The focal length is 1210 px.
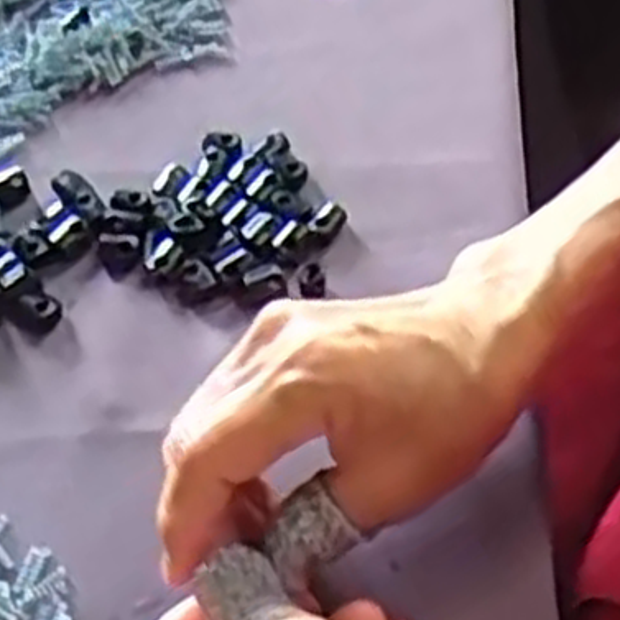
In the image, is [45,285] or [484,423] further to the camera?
[45,285]

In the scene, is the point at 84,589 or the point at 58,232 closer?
the point at 84,589

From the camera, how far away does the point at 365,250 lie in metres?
0.449

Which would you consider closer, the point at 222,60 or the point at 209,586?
the point at 209,586

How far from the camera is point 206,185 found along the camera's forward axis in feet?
1.529

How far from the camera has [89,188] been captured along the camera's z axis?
1.546 feet

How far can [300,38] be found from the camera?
20.59 inches

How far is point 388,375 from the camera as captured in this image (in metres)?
0.329

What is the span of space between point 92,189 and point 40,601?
6.51 inches

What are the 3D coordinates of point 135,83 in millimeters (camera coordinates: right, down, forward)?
(-73, -96, 510)

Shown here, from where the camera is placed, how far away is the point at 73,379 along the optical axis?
42.7cm

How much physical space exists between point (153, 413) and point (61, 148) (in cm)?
13.2

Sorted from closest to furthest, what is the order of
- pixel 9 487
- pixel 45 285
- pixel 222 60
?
pixel 9 487 < pixel 45 285 < pixel 222 60

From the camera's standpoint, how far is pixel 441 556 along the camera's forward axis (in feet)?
1.229

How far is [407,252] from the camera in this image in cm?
45.1

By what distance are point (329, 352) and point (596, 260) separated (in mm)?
94

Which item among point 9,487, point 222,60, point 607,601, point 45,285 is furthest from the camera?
point 222,60

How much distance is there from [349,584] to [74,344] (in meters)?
0.139

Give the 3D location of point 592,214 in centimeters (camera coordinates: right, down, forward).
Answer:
(8.8, -3.0, 37.3)

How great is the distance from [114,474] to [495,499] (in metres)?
0.125

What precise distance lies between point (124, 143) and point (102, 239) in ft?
0.167

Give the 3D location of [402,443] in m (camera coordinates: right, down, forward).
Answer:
(0.025, 0.037, 0.333)

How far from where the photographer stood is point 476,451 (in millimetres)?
350
